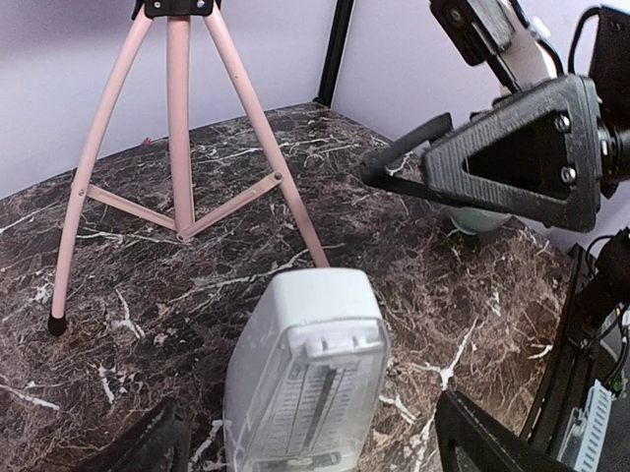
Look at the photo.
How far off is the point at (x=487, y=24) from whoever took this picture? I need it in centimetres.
13.7 centimetres.
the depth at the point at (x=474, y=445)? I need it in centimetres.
6.2 centimetres.
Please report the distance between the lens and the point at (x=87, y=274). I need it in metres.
0.329 metres.
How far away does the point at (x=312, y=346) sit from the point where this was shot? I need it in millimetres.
108 millimetres.
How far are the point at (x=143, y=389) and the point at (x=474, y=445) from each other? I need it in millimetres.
280 millimetres.
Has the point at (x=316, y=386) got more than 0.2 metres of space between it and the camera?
No.
